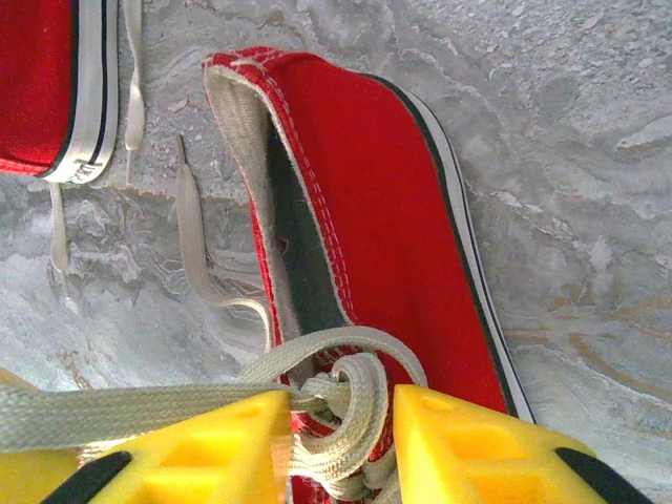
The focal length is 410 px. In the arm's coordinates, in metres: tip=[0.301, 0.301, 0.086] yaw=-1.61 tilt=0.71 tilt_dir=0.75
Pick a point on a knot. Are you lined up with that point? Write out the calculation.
Knot: pixel (352, 392)
Where the gripper would land, going straight down: (345, 405)
Error right in the image ~ 0.001 m
Error up in the image ~ 0.003 m
Image right, in the arm's axes = (cos(yaw), sin(yaw)) = (cos(-1.61), sin(-1.61)) = (-0.039, -0.999)
Image up, in the arm's axes = (-sin(yaw), cos(yaw)) = (0.999, -0.039)
Move = error right * image right + error up * image up = 0.001 * (-0.039, -0.999) + 0.003 * (0.999, -0.039) = (0.003, -0.001) m
New position = tip + move = (0.301, 0.301) + (0.003, -0.001) = (0.304, 0.300) m
Distance to move = sqrt(0.003**2 + (-0.001)**2) = 0.003 m
Lined up (within 0.02 m)? 0.003 < 0.02, so yes
